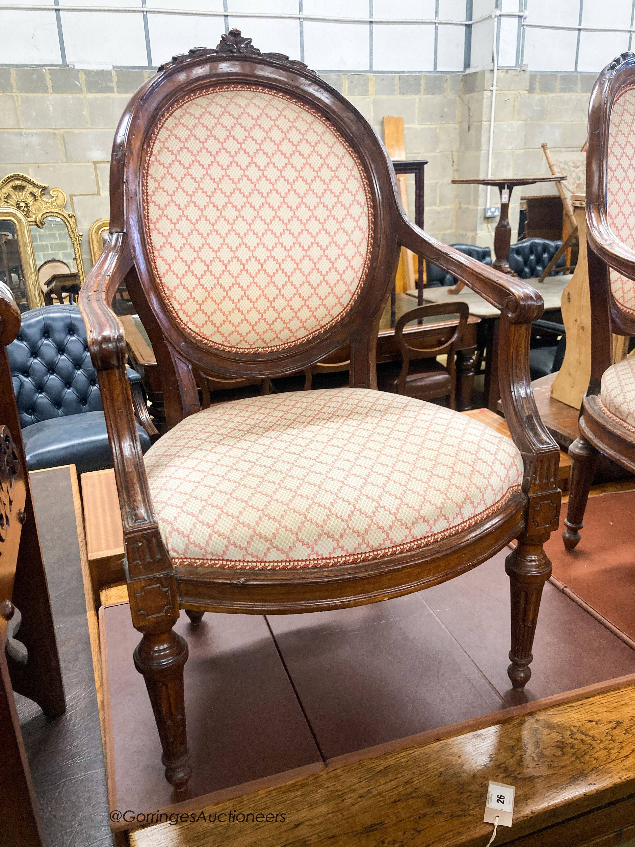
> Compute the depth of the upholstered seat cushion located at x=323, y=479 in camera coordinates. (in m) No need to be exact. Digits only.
1.2
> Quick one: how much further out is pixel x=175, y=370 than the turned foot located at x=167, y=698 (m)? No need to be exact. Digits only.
0.3
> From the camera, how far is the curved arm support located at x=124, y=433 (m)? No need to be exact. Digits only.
1.2
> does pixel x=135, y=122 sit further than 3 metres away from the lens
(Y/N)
N.
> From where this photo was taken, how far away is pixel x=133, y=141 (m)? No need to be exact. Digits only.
1.4
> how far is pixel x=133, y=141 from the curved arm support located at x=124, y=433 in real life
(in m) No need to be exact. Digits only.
0.5
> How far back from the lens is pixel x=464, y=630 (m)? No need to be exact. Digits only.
1.6
